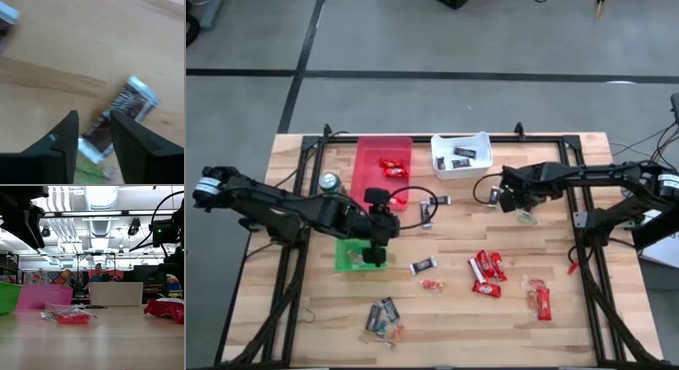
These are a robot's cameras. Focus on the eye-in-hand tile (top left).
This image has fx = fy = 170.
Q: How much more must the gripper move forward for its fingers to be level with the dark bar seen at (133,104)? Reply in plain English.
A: Projected onto the approach axis, the distance from the fingertips to the dark bar seen at (133,104) comes to 3.1 centimeters.
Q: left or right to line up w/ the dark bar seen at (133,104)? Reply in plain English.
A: To reach the dark bar seen at (133,104), the hand has to go right.
